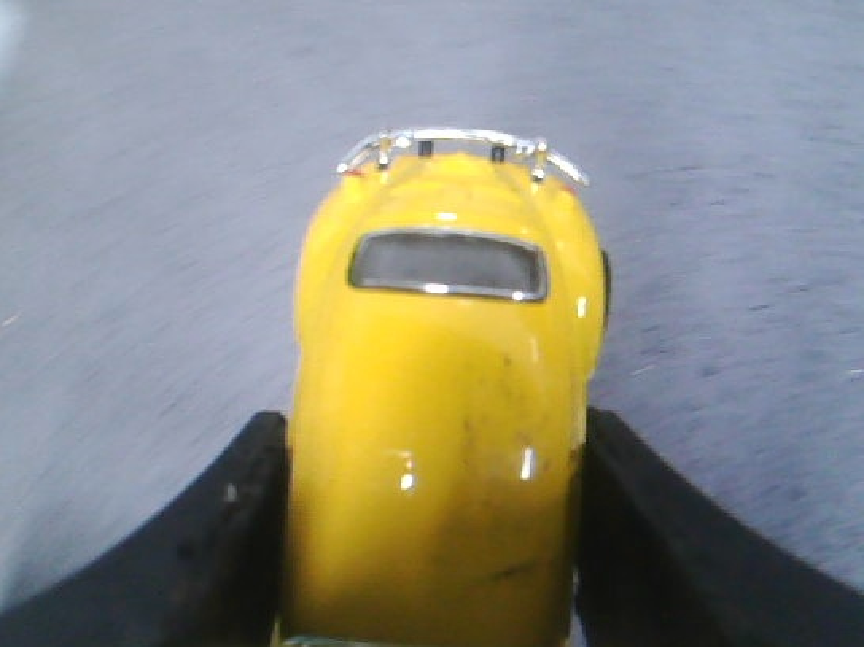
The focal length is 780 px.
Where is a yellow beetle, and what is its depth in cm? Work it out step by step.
Pixel: (454, 274)
Edge pixels: (293, 407), (583, 430)
Apparent size = sqrt((583 - 293)**2 + (430 - 407)**2) = 291 px
Physical size ~ 3.6 cm
Depth = focal length * physical size / apparent size = 780 * 3.6 / 291 = 9.6 cm
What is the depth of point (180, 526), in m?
0.079
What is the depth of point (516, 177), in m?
0.123
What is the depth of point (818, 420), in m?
0.256
